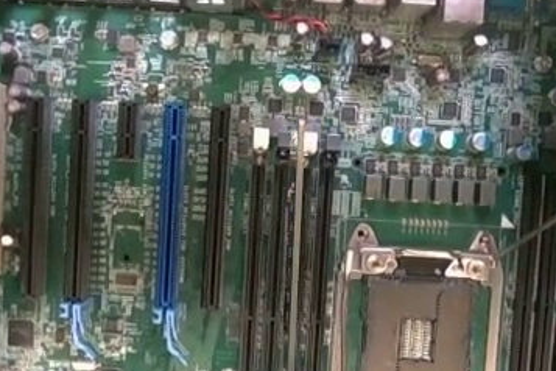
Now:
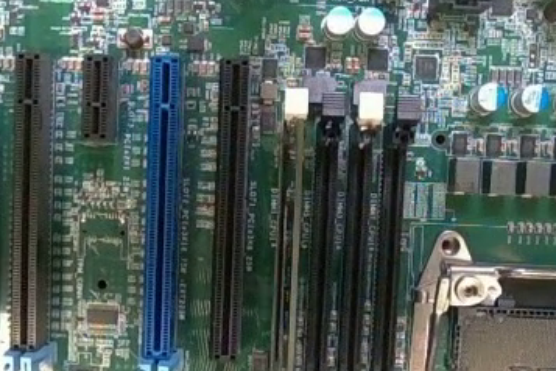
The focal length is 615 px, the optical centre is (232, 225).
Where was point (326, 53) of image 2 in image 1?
[282, 103]
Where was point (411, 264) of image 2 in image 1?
[337, 245]
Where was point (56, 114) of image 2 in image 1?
[97, 140]
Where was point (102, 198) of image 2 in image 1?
[127, 198]
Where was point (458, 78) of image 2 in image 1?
[370, 122]
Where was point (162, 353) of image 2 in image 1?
[169, 303]
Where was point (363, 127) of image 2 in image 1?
[306, 153]
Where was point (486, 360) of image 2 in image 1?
[387, 311]
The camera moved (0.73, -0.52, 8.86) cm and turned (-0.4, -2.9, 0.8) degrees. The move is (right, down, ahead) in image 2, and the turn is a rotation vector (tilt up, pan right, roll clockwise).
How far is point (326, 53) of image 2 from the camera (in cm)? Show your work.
In image 1: (282, 103)
Lens distortion: small
Corrected for the turn = (282, 103) rotated by (0.4, 2.9, -0.8) degrees = (312, 97)
Shift in y = 97 − 53 = 44 px
Pixels from centre = 97 − 225 = -128 px
Depth = (focal length × move down − pixels from centre × move ahead) / shift = (615 × (-0.52) − (-128) × 8.86) / 44 = (-319.8 − (-1134.08)) / 44 = 814.28 / 44 = 18.5 cm
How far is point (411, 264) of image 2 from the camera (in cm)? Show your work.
In image 1: (337, 245)
Lens distortion: small
Corrected for the turn = (337, 245) rotated by (0.4, 2.9, -0.8) degrees = (370, 239)
Shift in x = 370 − 411 = -41 px
Pixels from centre = 370 − 232 = 138 px
Depth = (focal length × move right − pixels from centre × move ahead) / shift = (615 × 0.73 − 138 × 8.86) / (-41) = (448.95 − 1222.68) / (-41) = -773.73 / (-41) = 18.9 cm
